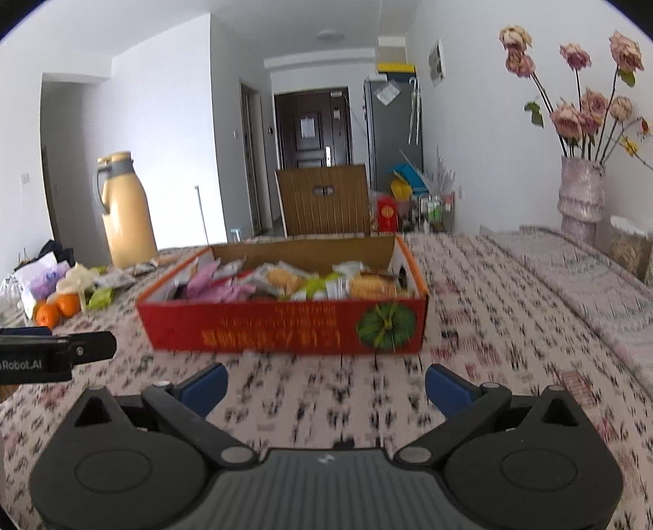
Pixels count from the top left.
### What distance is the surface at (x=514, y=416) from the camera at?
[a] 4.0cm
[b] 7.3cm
[b]

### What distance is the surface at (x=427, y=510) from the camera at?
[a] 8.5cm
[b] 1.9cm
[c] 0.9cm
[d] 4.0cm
[d]

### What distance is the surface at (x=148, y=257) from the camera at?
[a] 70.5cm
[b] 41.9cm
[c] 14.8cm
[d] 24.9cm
[a]

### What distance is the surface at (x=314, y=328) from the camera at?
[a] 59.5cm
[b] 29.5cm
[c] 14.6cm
[b]

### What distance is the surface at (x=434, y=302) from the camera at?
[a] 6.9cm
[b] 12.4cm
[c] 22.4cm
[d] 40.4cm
[d]

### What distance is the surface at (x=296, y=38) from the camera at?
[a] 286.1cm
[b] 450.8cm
[a]

